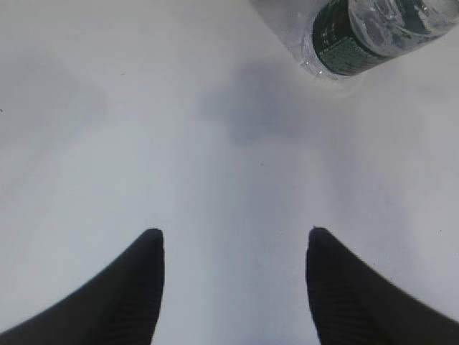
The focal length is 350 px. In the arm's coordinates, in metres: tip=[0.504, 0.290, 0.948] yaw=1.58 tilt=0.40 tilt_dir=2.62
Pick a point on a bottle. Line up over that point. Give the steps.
Bottle: pixel (356, 35)
Spot straight below the gripper: (188, 198)
Gap right in the image ≈ 0.103 m
Gap up in the image ≈ 0.117 m
Image right, in the arm's axes = (cos(yaw), sin(yaw)) = (cos(1.58), sin(1.58)) = (-0.009, 1.000)
Image up, in the arm's axes = (-sin(yaw), cos(yaw)) = (-1.000, -0.009)
Move = gap right × image right + gap up × image up = 0.103 × (-0.009, 1.000) + 0.117 × (-1.000, -0.009) = (-0.118, 0.102) m
Goal = tip + move = (0.504, 0.290) + (-0.118, 0.102) = (0.386, 0.392) m
Length of the move = √((-0.118)² + 0.102²) = 0.156 m
Lined up already (within 0.02 m)? 0.156 ≥ 0.02, so no
